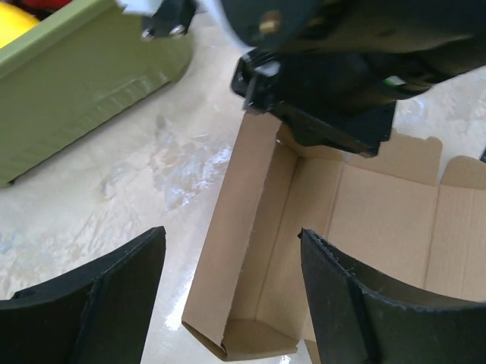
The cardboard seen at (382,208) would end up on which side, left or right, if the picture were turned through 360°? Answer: right
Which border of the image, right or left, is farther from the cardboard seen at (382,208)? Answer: left
